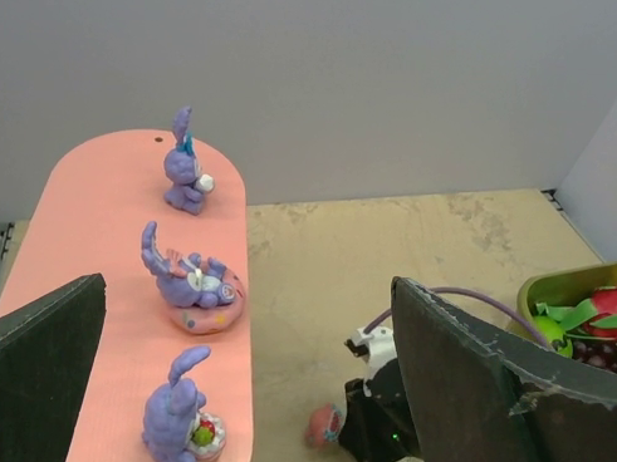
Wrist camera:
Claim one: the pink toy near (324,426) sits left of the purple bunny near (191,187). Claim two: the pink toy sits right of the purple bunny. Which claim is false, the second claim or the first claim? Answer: the first claim
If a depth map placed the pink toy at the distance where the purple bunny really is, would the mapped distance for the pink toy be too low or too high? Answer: too low
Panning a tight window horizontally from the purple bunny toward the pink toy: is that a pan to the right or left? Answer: right
